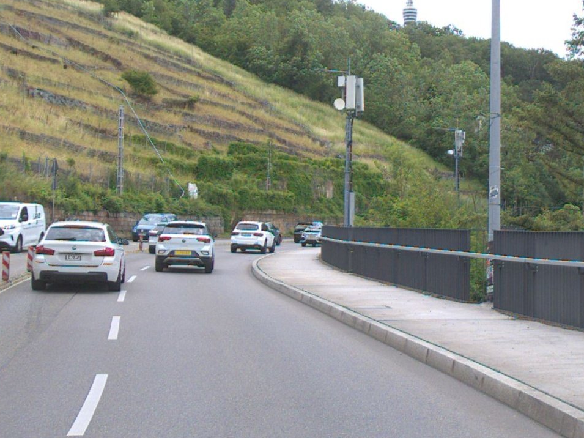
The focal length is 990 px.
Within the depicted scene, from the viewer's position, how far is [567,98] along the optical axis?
97.5 ft

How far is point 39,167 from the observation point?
192 feet

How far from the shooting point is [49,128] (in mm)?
73906

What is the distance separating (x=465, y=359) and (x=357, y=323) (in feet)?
17.1

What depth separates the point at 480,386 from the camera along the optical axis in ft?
31.1

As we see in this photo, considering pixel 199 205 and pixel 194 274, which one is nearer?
pixel 194 274

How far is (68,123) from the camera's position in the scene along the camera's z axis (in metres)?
78.3

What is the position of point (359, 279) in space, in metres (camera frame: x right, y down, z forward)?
(1.70, 1.43, 24.55)

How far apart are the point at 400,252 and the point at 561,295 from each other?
9139 millimetres

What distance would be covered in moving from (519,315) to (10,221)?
29408 millimetres

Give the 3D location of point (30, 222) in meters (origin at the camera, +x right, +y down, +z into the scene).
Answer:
(-10.83, 0.13, 41.67)

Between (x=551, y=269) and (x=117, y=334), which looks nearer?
(x=117, y=334)

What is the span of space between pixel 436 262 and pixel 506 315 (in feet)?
16.4

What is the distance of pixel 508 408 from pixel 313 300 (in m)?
11.0

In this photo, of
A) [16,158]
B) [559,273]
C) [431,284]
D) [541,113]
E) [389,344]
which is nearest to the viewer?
[389,344]

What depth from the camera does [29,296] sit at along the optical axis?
1990 centimetres

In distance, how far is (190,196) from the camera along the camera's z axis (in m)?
80.3

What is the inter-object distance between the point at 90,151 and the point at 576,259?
6492 centimetres

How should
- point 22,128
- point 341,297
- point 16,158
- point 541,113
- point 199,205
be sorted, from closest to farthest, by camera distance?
point 341,297 < point 541,113 < point 16,158 < point 22,128 < point 199,205

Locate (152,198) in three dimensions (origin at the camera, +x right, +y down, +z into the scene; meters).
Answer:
(-10.07, -1.42, 72.05)

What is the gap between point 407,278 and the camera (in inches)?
883

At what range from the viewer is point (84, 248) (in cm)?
2034

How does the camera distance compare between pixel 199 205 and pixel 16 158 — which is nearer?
pixel 16 158
